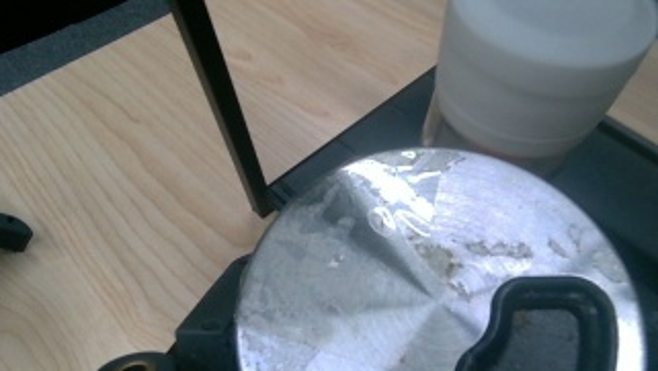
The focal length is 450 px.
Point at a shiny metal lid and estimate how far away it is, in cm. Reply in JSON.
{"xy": [388, 257], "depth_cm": 7.2}
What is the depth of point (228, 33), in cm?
34.6
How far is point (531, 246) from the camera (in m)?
0.073
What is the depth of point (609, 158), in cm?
27.6
